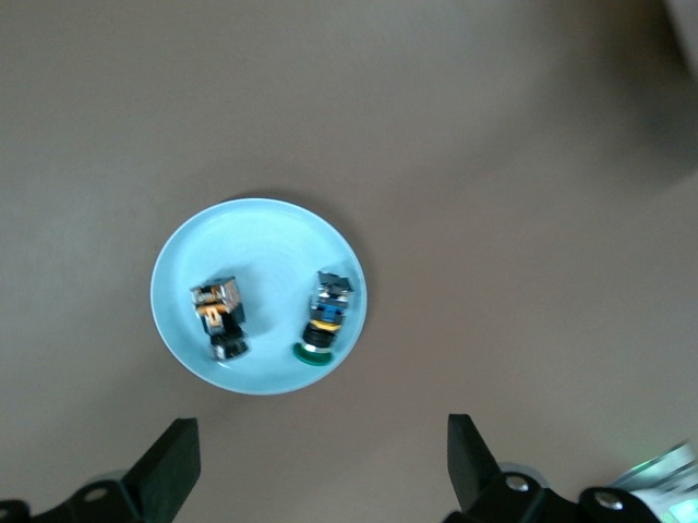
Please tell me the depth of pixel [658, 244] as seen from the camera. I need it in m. About 0.408 m from the camera.
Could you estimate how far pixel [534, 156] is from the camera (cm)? It's roughly 37.2 cm from the lens.
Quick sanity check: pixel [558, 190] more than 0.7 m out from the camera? No.
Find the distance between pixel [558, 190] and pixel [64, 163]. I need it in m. About 0.424 m, straight-line.
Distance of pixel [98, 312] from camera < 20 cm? No.
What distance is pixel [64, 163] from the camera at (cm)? It's 34.0 cm away.
